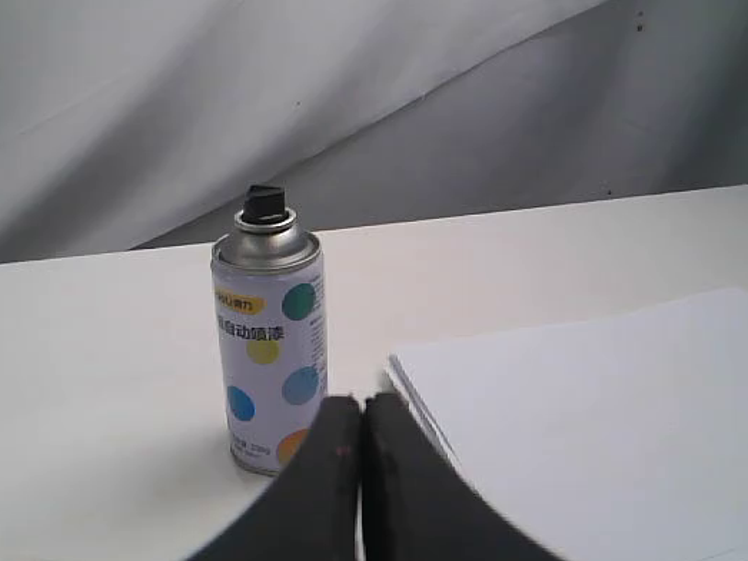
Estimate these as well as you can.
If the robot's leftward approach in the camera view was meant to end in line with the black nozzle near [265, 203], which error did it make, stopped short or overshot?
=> Stopped short
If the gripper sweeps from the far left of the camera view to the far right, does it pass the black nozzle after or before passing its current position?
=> Before
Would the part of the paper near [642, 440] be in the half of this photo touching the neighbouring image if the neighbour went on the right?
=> Yes
